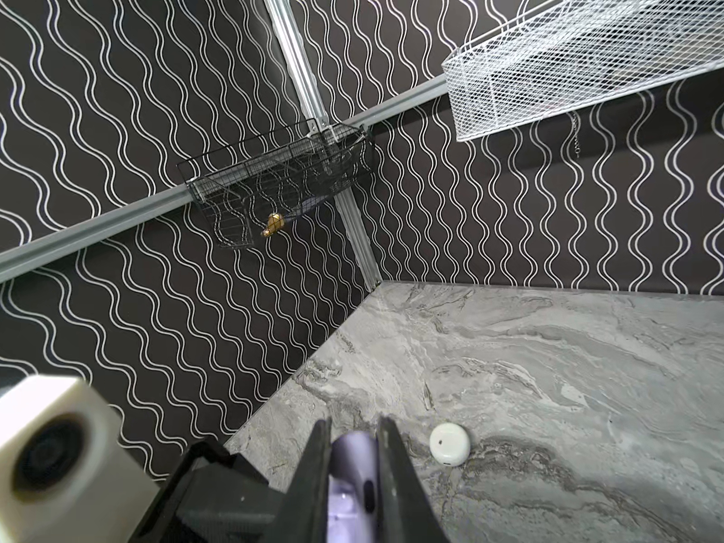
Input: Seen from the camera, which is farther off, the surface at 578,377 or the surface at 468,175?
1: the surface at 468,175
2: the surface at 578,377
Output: 1
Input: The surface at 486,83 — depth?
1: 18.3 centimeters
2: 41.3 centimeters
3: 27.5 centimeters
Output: 2
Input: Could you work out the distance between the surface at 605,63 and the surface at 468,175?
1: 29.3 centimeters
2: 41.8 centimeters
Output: 1
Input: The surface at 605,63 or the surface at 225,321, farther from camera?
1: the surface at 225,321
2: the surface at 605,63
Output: 1
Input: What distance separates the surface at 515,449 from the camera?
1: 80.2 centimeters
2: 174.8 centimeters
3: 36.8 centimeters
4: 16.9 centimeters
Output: 3
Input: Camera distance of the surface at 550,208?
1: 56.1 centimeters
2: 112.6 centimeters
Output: 1
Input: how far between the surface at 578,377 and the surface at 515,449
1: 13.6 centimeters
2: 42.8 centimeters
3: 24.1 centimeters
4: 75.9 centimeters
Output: 1
